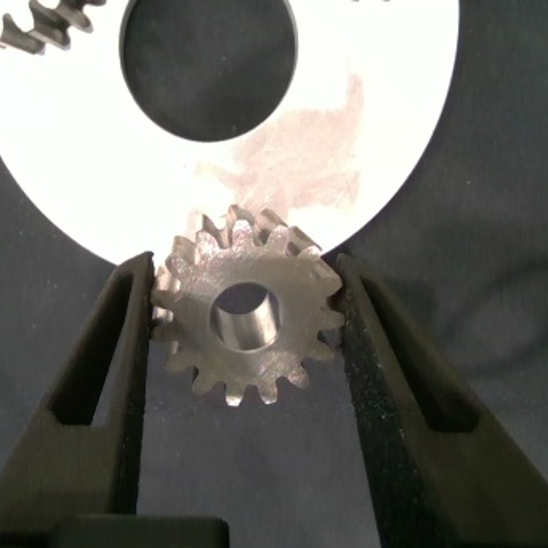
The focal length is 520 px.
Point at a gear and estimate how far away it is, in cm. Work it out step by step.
Location: (247, 346)
Edge pixels: (173, 246), (302, 359)
Span in the image = sqrt((302 - 173)^2 + (359 - 246)^2) = 171 px
Real span ≈ 3.6 cm
Distance from the camera = focal length * real span / span in the image = 520 * 3.6 / 171 = 10.9 cm
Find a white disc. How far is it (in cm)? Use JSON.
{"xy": [122, 181], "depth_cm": 16.0}
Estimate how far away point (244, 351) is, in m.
0.110
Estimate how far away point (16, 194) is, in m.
0.167
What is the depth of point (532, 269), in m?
0.171
